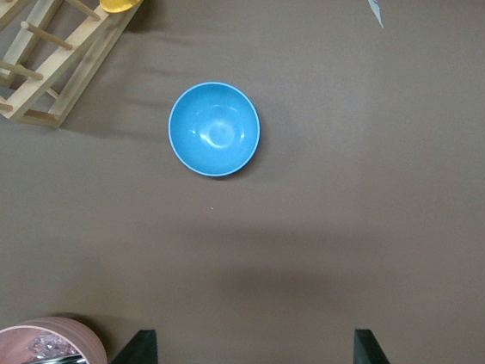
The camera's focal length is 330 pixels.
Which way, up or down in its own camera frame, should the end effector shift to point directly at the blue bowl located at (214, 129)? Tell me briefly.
Move up in the image.

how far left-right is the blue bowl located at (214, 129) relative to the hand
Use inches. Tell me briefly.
For the blue bowl located at (214, 129): 3.6 inches to the left.

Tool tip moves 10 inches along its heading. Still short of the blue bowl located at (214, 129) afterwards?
yes

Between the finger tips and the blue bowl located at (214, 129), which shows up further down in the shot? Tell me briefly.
The finger tips are further down in the shot.

